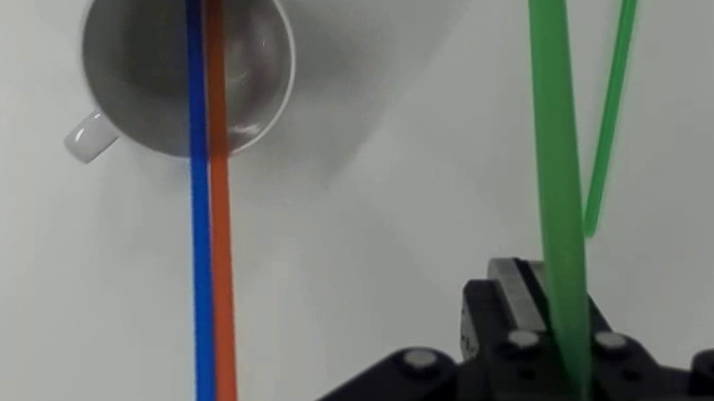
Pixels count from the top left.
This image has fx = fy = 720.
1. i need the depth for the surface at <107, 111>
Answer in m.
0.325
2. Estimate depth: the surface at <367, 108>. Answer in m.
0.426
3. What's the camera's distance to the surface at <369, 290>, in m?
0.465
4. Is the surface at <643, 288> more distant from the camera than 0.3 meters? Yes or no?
yes
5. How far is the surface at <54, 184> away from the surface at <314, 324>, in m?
0.179
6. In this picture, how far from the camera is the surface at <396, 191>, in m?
0.445
